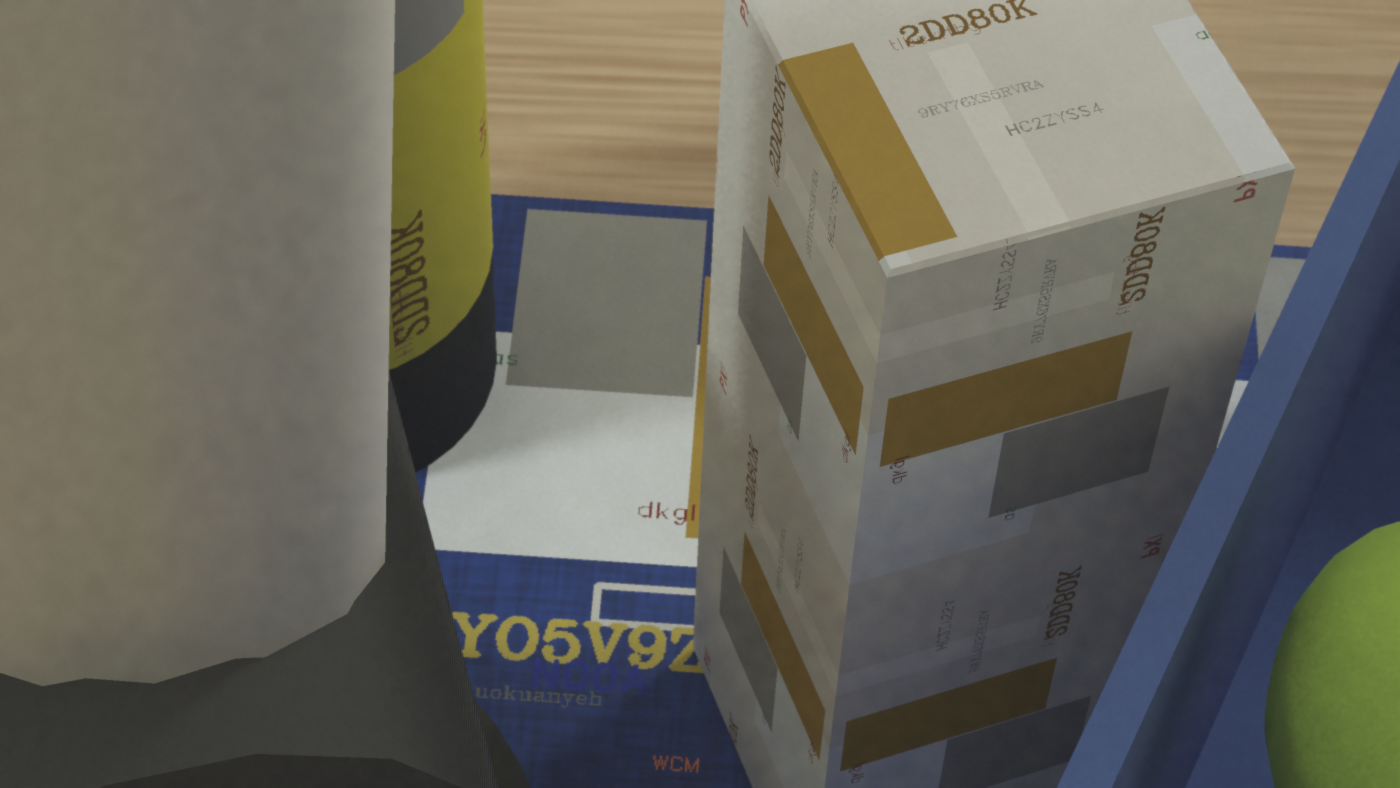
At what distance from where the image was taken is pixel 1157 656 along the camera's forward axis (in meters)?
0.438

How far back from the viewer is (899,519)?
1.606 ft

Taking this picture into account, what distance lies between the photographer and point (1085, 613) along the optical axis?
537mm

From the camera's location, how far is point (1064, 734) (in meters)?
0.572

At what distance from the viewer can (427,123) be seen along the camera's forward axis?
578 mm

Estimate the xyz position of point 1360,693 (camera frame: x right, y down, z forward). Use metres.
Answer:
(0.097, 0.044, 0.439)

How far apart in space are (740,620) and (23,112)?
10.51 inches

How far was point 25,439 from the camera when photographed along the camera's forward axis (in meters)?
0.392

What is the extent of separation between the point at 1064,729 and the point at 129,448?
236 mm

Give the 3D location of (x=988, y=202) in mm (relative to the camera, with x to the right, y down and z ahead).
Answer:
(43, -28, 444)

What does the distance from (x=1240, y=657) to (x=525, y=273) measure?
7.37 inches

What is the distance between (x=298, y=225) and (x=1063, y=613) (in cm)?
20.5

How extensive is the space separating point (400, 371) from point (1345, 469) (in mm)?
211

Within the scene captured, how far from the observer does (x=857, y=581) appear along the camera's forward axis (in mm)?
500

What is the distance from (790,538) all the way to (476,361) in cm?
14.4

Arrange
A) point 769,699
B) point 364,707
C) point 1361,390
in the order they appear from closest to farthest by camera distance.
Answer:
point 364,707, point 769,699, point 1361,390

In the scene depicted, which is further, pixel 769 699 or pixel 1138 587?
pixel 769 699

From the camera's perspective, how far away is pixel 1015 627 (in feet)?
1.746

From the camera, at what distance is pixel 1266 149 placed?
45.2 centimetres

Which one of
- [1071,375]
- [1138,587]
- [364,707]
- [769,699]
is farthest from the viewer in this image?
[769,699]

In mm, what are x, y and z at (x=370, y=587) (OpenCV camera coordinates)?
(-51, 30, 464)

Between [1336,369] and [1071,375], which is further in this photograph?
[1336,369]
